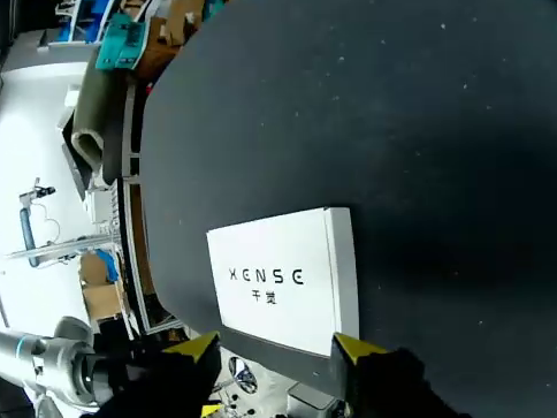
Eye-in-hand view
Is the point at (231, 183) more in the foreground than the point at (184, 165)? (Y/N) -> Y.
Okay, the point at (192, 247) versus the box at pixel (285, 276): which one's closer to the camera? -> The box at pixel (285, 276).
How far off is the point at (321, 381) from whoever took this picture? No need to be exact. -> 0.25 m.
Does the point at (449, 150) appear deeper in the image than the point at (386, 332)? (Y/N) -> N.
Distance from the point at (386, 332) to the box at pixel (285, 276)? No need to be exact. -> 0.12 m.
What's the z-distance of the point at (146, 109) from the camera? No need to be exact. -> 0.67 m.
